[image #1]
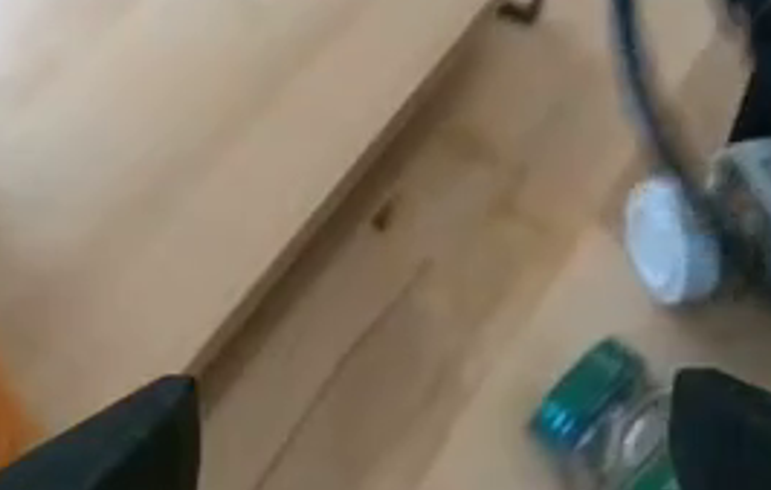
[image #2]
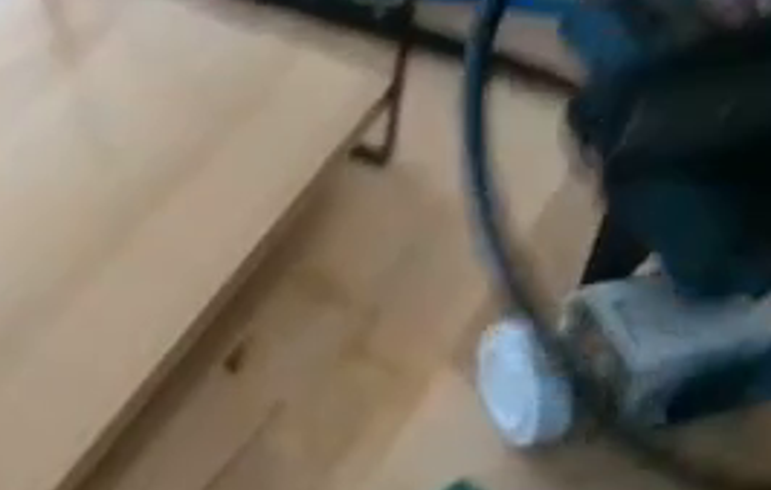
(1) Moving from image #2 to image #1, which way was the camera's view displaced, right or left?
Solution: Left
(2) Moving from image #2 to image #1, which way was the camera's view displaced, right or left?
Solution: Left
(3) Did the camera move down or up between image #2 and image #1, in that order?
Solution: Down
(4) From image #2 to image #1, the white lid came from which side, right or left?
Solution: Left
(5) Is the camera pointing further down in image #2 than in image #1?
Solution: No
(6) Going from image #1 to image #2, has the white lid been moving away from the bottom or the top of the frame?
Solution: The top
